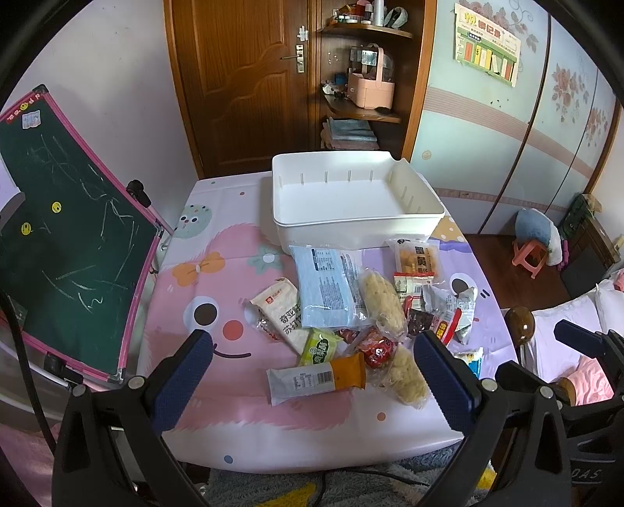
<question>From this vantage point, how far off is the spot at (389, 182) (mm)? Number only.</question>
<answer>579</answer>
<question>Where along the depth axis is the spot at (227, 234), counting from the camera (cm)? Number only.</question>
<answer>47.2</answer>
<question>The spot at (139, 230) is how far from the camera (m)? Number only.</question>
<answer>0.581</answer>
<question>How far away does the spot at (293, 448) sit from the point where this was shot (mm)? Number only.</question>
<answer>243</answer>
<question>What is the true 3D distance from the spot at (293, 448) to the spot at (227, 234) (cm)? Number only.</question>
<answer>40.4</answer>
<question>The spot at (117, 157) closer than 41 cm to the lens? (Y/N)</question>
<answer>N</answer>
